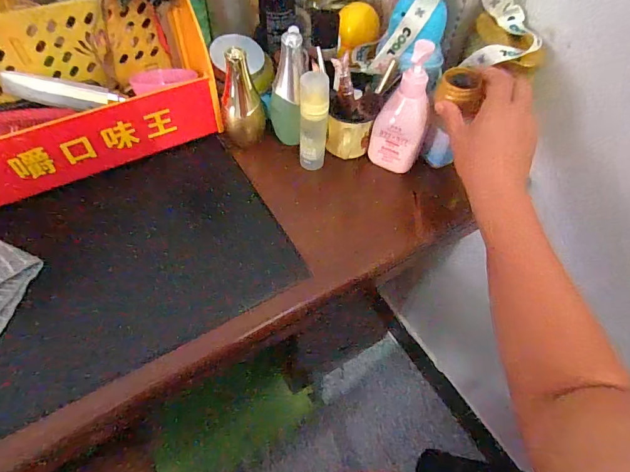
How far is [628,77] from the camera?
1.310ft

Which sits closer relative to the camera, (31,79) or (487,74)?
(487,74)

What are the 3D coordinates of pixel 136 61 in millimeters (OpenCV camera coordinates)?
(-247, -242, 533)

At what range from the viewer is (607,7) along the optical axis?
393 mm

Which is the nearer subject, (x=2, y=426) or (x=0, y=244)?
(x=2, y=426)

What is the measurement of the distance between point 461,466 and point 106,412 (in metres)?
0.416

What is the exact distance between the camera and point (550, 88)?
481 millimetres

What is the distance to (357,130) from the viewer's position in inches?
20.39

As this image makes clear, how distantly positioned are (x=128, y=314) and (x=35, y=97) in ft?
0.999

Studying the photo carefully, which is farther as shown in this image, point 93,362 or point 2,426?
point 93,362

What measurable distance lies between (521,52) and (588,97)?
0.323 ft

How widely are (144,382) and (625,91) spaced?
0.652 metres

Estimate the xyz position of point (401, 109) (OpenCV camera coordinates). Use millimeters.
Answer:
(107, -157, 477)

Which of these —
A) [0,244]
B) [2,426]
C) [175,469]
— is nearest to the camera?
[2,426]

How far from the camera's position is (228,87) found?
1.594 ft

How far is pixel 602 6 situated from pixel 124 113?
54.6 centimetres

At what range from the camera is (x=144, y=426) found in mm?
480

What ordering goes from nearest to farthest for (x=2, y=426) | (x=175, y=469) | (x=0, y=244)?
(x=2, y=426), (x=0, y=244), (x=175, y=469)

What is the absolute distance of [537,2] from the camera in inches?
17.74

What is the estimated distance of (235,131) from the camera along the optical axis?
0.522 m

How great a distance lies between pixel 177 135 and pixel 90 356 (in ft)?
0.997

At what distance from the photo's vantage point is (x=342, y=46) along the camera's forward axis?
562 mm

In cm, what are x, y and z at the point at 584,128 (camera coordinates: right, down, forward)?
(32.5, -12.9, 46.3)
